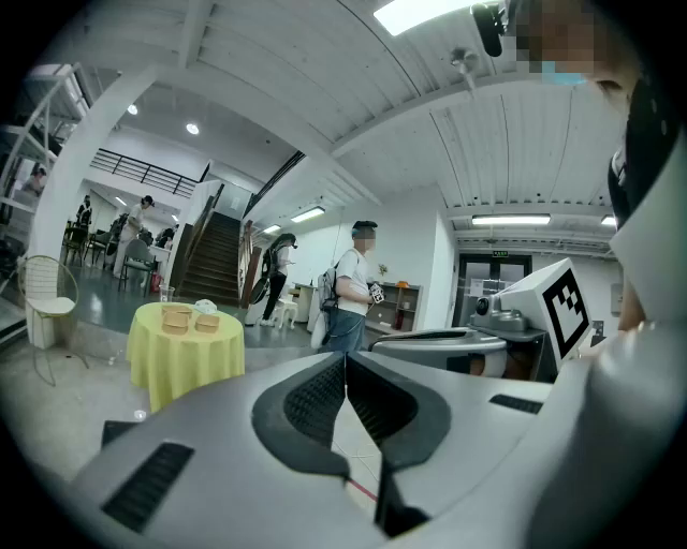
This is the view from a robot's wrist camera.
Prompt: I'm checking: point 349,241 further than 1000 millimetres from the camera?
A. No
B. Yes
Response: B.

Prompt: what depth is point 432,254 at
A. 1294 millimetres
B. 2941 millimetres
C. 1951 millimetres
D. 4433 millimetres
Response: C.

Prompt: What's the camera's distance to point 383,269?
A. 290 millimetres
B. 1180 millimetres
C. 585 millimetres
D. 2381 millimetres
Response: D.

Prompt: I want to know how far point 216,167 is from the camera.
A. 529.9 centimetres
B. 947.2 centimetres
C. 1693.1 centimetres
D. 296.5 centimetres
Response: A.

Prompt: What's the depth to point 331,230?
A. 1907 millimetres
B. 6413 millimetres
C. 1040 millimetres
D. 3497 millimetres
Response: D.

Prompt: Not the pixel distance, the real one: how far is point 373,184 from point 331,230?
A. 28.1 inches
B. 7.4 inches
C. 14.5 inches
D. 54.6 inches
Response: D.

